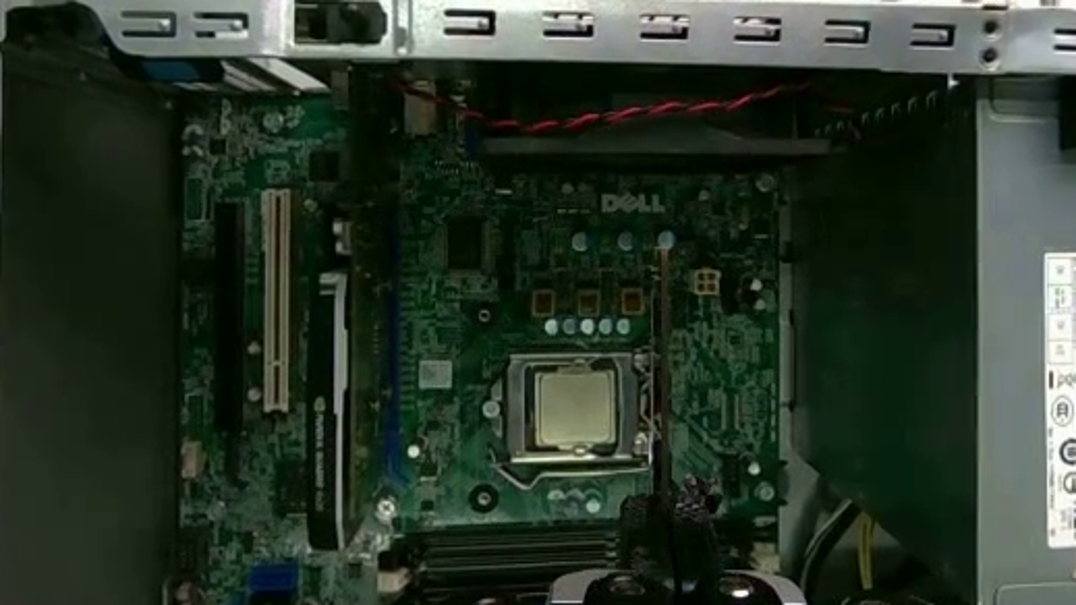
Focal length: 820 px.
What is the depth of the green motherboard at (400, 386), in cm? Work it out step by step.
Real size ≈ 24.2 cm
Edges: (183, 386), (776, 386)
Size in pixels = 776 − 183 = 593 px
Depth = focal length × real size / size in pixels = 820 × 24.2 / 593 = 33.5 cm
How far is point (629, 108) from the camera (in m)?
0.20
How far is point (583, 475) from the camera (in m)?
0.34
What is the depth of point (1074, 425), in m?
0.21
